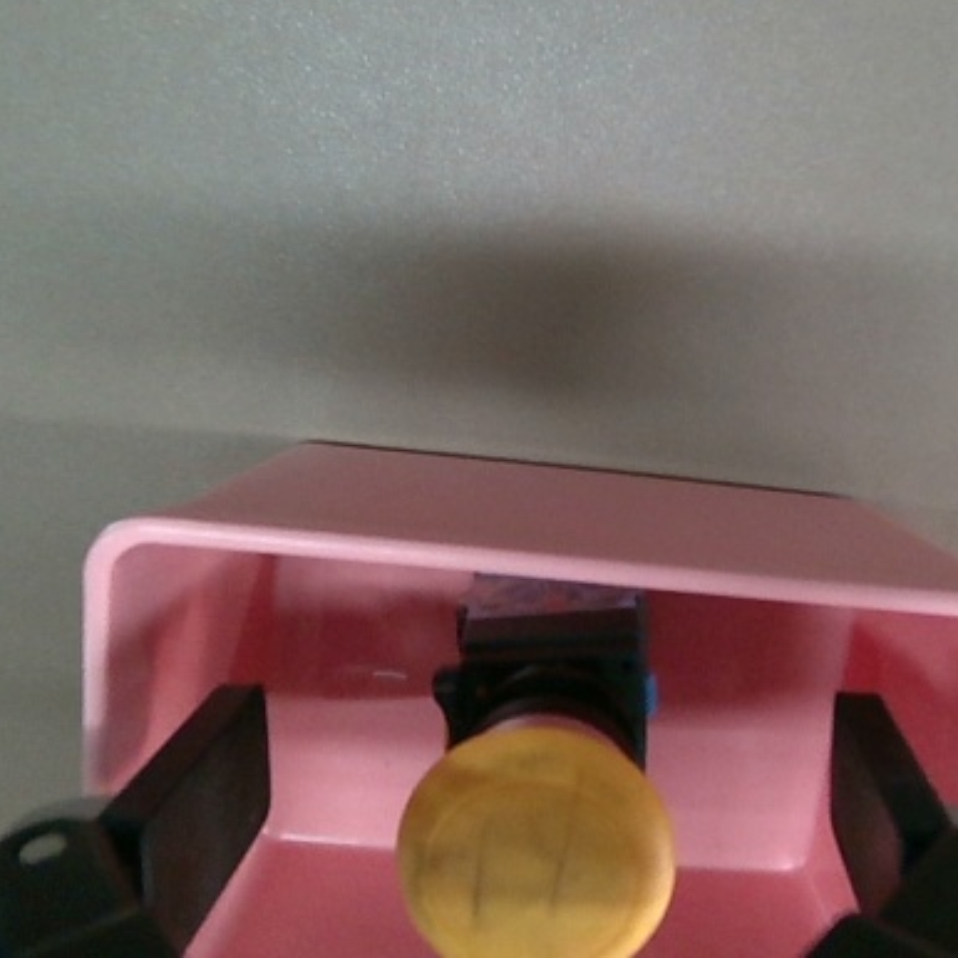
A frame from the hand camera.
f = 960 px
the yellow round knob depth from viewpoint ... 12.7cm.
